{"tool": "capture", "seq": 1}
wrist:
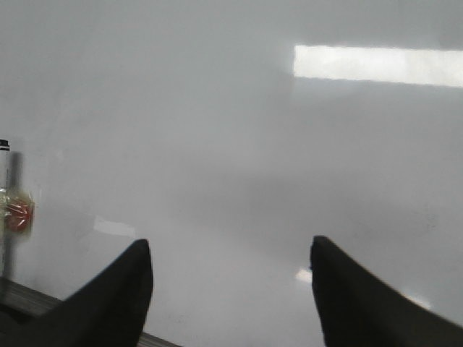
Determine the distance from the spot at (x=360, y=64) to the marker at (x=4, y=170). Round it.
0.32 metres

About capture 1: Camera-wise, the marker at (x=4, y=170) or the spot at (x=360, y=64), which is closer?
The spot at (x=360, y=64)

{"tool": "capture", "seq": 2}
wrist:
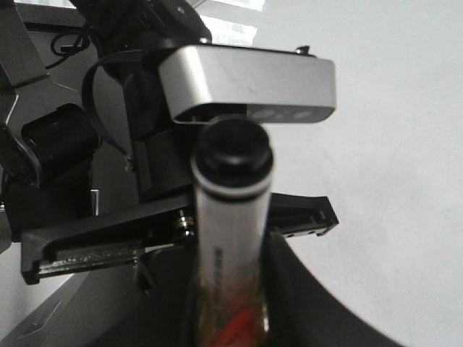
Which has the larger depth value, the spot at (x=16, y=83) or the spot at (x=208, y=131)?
The spot at (x=16, y=83)

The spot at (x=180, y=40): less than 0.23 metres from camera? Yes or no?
Yes

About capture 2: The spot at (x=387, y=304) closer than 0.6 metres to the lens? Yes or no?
Yes

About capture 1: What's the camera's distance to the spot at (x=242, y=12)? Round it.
0.29 metres

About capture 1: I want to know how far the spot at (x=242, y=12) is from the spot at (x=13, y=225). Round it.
0.28 metres

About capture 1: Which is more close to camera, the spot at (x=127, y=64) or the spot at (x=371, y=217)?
The spot at (x=371, y=217)

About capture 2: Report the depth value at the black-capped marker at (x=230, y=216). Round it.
0.08 metres

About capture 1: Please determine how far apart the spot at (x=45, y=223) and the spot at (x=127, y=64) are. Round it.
0.16 metres

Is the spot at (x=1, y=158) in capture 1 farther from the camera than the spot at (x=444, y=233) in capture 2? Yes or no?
Yes

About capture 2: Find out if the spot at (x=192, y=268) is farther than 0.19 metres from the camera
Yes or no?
No

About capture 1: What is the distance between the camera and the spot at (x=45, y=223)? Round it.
0.32 metres

